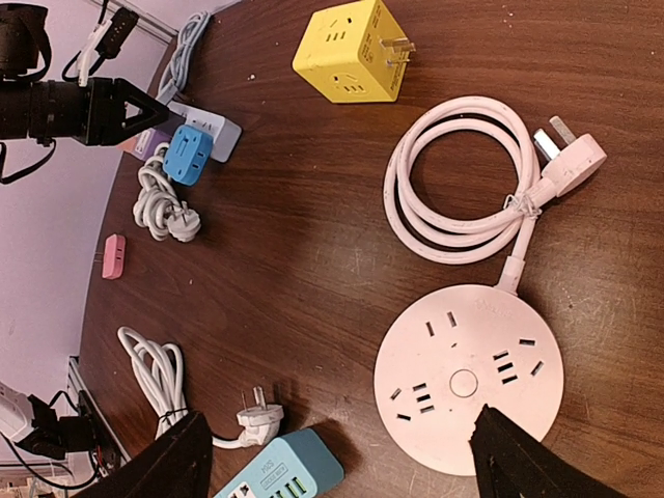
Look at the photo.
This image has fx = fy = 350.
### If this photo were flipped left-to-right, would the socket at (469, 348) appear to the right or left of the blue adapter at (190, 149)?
Left

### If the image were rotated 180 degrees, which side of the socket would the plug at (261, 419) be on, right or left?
Right

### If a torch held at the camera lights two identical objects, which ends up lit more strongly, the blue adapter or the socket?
The socket

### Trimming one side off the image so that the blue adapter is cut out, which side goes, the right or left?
Left

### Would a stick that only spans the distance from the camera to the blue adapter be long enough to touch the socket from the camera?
Yes

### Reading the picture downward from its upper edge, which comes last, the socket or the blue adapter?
The socket

